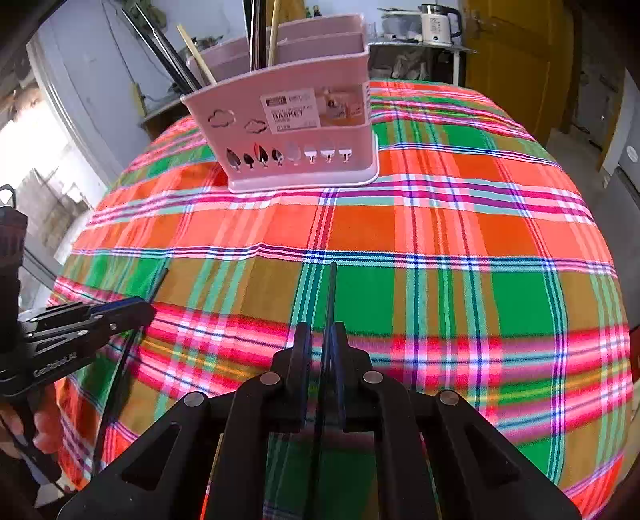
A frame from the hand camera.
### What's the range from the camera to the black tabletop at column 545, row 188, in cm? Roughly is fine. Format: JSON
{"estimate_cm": null}

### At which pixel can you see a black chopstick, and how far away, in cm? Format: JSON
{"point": [331, 296], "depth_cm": 14}

